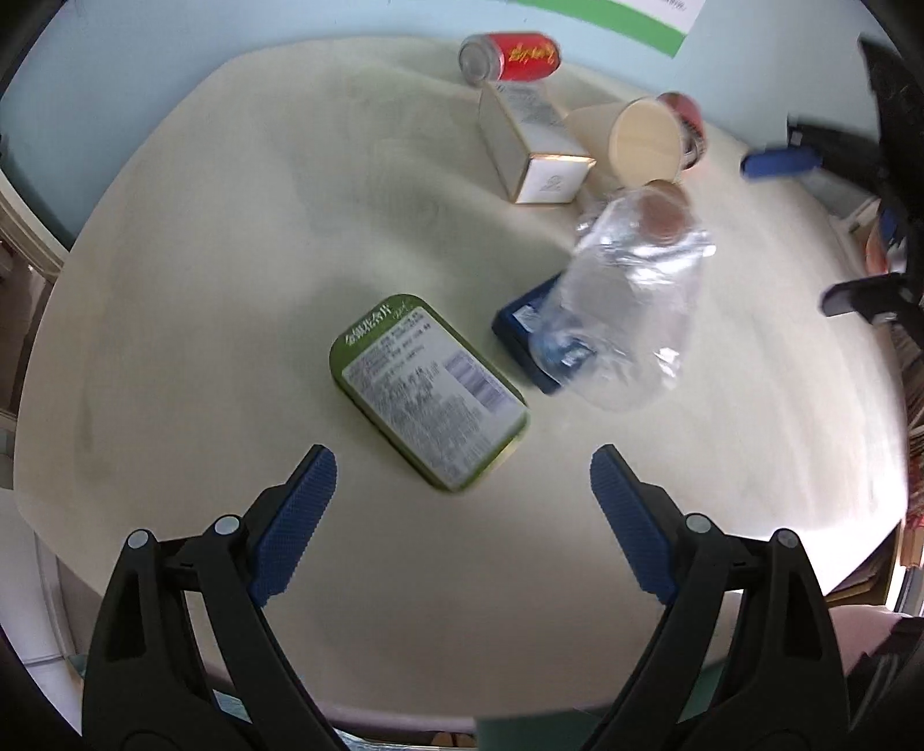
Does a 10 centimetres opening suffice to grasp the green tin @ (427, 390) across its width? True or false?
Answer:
true
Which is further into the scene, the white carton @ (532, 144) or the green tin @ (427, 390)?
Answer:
That would be the white carton.
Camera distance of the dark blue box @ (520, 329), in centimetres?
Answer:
18.1 centimetres or so.
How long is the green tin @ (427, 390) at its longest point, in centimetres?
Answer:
Best guess, 9.4 centimetres.
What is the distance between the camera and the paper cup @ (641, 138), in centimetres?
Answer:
18.8 centimetres from the camera.
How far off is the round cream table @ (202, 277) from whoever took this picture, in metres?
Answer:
That's 0.192 metres.
